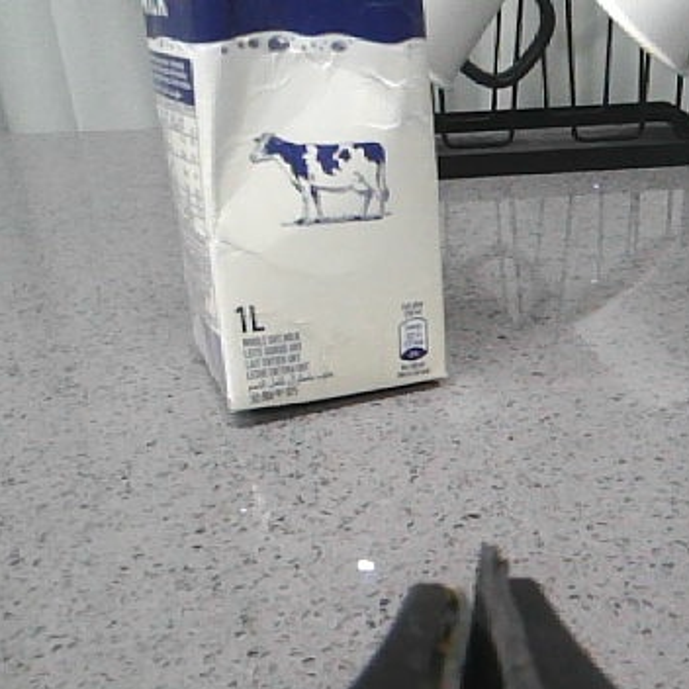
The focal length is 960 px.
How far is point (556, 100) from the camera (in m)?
0.73
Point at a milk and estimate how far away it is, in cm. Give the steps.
Position in the image: (294, 102)
Edge pixels: (179, 207), (435, 175)
Size in pixels = √((435 - 179)² + (207 - 175)²) = 258 px
Actual size ≈ 8.0 cm
Depth = focal length · actual size / size in pixels = 960 · 8.0 / 258 = 29.8 cm
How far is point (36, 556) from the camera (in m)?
0.25
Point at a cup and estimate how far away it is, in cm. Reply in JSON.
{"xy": [664, 38], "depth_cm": 53.9}
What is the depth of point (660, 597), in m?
0.23
